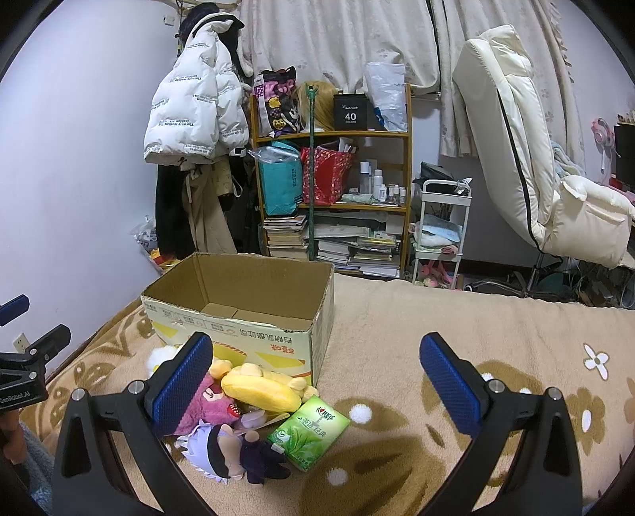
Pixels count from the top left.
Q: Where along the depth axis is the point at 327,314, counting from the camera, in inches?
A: 11.8
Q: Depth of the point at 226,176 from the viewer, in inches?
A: 41.6
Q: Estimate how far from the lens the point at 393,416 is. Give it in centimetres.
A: 23.3
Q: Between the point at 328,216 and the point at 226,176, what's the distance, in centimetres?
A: 52.9
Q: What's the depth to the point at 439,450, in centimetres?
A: 18.2
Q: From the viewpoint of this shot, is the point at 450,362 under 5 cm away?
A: no
